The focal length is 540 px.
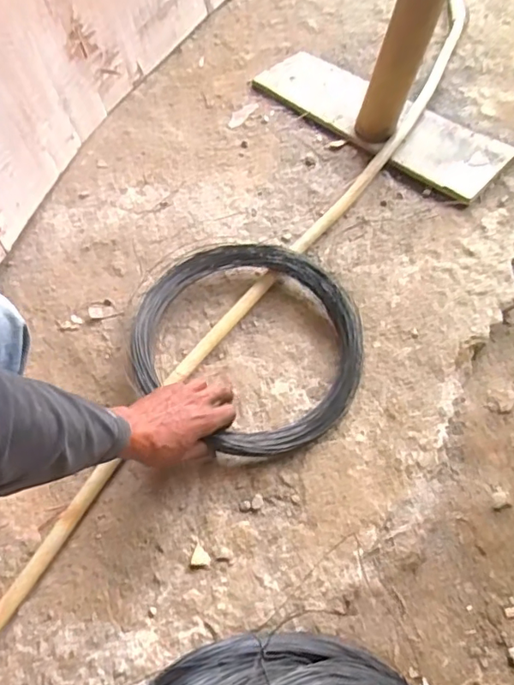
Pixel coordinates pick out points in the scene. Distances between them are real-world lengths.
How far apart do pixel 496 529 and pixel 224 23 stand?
108.7cm

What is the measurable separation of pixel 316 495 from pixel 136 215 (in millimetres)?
519

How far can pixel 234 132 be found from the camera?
0.975m

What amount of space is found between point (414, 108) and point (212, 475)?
0.737m

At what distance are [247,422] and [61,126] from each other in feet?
1.872

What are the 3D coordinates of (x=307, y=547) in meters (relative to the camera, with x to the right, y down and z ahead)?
(0.057, 0.232, 0.616)

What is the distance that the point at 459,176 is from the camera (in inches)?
35.07

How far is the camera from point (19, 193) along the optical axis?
805 mm

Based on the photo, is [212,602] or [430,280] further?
[430,280]

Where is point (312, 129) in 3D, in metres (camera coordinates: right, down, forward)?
(0.099, -0.380, 0.972)

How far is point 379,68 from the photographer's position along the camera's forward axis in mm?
852

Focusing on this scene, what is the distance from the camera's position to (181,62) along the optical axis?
1083mm

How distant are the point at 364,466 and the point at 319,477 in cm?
5.6

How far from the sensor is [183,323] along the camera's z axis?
78.1 cm

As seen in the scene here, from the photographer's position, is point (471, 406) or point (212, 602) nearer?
point (212, 602)

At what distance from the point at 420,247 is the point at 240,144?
1.194ft

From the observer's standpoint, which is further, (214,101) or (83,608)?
(214,101)

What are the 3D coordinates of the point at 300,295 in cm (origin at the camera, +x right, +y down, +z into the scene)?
(6.4, -6.9, 80.0)

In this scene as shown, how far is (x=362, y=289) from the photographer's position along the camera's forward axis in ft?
2.617

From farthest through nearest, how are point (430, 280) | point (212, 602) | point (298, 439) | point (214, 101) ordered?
point (214, 101) > point (430, 280) > point (298, 439) > point (212, 602)

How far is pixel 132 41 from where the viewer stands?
99.1cm

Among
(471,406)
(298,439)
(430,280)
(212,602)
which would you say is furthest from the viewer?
(430,280)

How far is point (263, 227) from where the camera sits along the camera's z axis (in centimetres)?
86.4
